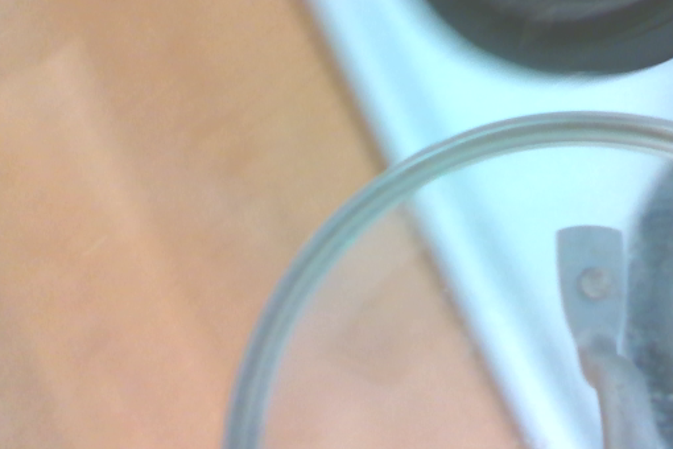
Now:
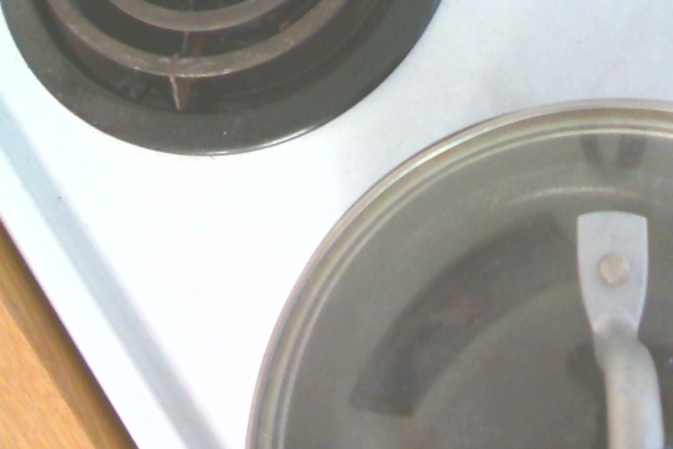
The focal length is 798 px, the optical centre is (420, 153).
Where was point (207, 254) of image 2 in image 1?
[548, 161]
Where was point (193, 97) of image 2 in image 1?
[546, 33]
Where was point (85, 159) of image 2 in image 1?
[449, 74]
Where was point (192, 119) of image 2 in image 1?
[542, 51]
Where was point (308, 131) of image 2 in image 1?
[640, 71]
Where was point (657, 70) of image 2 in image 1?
out of view
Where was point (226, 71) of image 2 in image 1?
[581, 15]
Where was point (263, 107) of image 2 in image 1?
[604, 48]
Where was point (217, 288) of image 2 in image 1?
[554, 189]
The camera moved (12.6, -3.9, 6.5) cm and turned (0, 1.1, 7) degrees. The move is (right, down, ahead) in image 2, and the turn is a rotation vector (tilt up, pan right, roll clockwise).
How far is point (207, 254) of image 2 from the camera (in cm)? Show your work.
Same point in image 1: (548, 161)
Lens distortion: small
Without the rotation = (548, 161) rotated by (0, -1.1, -7) degrees = (532, 146)
Disparity in x = 532 - 207 = 325 px
Pixels from centre = 532 - 420 = 112 px
Depth = (focal length · move right - pixels from centre · move ahead) / disparity = (798 · 12.6 - 112 · 6.5) / 325 = (10054.8 - 728) / 325 = 9326.8 / 325 = 28.7 cm
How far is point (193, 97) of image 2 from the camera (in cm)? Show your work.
Same point in image 1: (546, 33)
Lens distortion: small
Without the rotation = (546, 33) rotated by (0, -1.1, -7) degrees = (515, 20)
Disparity in x = 515 - 193 = 322 px
Pixels from centre = 515 - 420 = 95 px
Depth = (focal length · move right - pixels from centre · move ahead) / disparity = (798 · 12.6 - 95 · 6.5) / 322 = (10054.8 - 617.5) / 322 = 9437.3 / 322 = 29.3 cm
